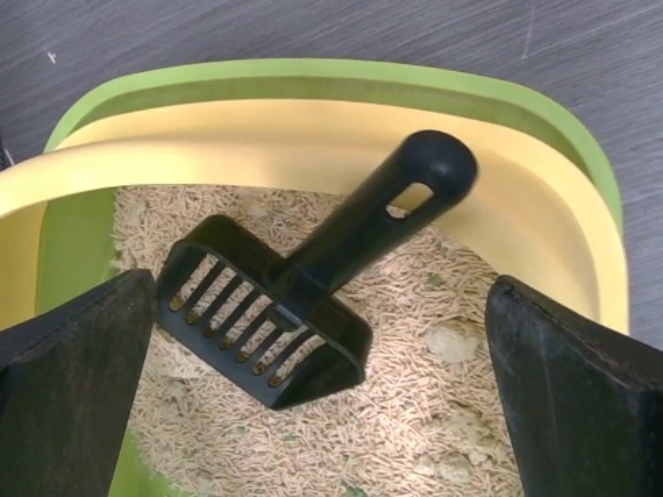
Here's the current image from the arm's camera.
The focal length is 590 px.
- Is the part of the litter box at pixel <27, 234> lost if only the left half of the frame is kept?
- No
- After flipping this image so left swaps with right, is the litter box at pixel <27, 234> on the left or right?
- Right
